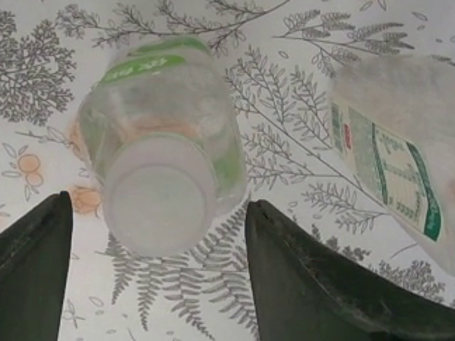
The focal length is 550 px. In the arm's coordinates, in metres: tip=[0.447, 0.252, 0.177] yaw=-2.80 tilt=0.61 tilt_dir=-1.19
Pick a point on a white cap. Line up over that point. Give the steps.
White cap: pixel (159, 206)
Spot straight below the gripper: (158, 198)
Gap right in the image ≈ 0.000 m
Gap up in the image ≈ -0.003 m
Image right, in the arm's axes = (cos(yaw), sin(yaw)) = (cos(-2.80), sin(-2.80)) = (-0.942, -0.335)
Image up, in the arm's axes = (-sin(yaw), cos(yaw)) = (0.335, -0.942)
Move = gap right × image right + gap up × image up = 0.000 × (-0.942, -0.335) + (-0.003) × (0.335, -0.942) = (-0.001, 0.003) m
Goal = tip + move = (0.447, 0.252) + (-0.001, 0.003) = (0.446, 0.255) m
Distance to move = √((-0.001)² + 0.003²) = 0.003 m
Lined up to begin with (within 0.02 m)? 0.003 < 0.02, so yes
